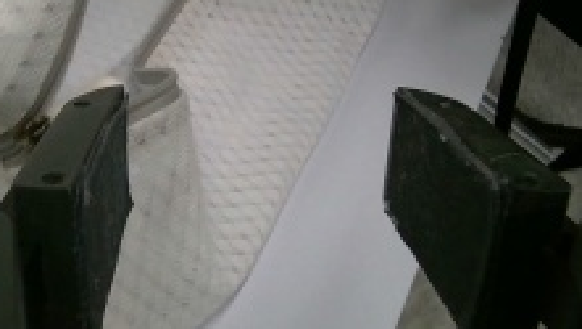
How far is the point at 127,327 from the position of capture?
0.171 m

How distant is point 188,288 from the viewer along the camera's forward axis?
185mm

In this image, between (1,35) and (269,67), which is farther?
(269,67)

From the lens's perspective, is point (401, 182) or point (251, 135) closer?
point (401, 182)

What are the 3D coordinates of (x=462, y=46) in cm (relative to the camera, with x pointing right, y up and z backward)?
(8.7, 6.2, -30.8)

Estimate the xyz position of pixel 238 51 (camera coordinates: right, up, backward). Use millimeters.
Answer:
(-23, 48, -238)

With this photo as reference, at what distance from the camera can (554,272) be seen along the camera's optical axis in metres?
0.081

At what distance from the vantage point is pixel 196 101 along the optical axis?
0.218 meters

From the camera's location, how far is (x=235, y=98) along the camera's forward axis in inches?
8.94

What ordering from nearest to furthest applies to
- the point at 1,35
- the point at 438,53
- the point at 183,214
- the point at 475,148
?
the point at 475,148 → the point at 1,35 → the point at 183,214 → the point at 438,53

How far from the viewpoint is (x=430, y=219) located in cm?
9.8

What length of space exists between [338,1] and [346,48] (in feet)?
0.092

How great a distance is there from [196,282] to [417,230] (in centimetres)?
10.3

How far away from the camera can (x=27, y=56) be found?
0.129 m

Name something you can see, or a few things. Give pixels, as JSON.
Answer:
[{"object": "zipper", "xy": [40, 117]}]

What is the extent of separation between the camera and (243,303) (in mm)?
195

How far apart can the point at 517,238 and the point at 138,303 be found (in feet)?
0.413
